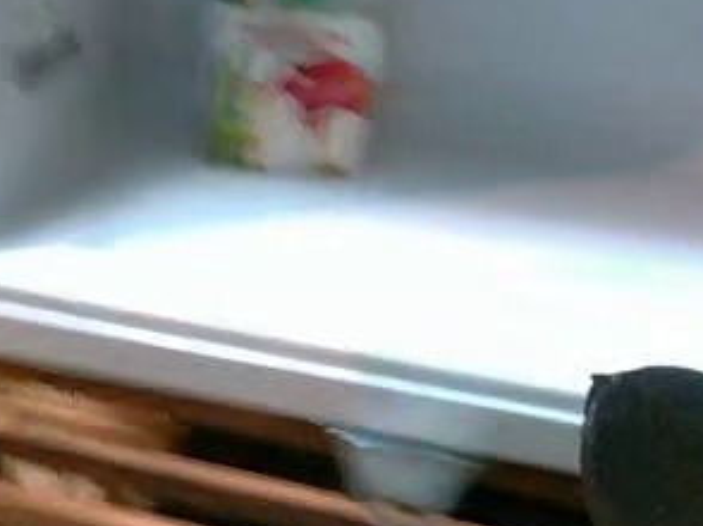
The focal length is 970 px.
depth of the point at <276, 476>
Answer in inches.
about 13.9 inches
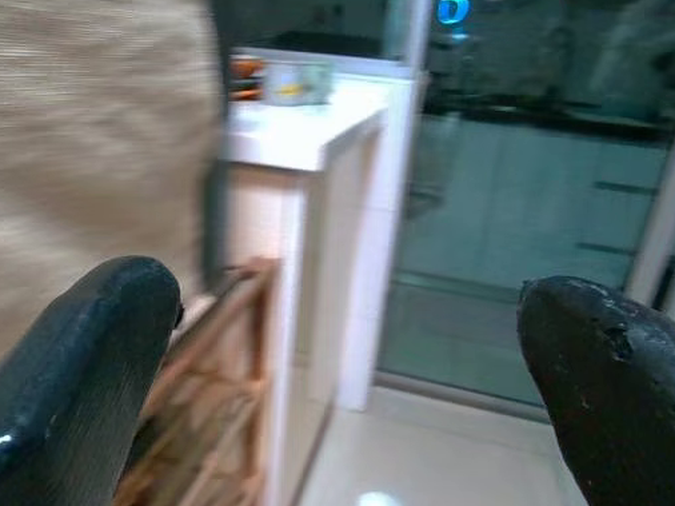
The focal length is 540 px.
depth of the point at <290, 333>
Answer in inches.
about 30.4 inches
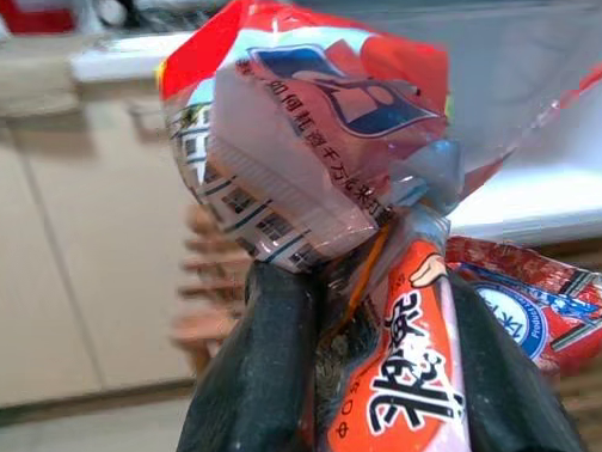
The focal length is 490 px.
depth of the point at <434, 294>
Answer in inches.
about 2.7 inches
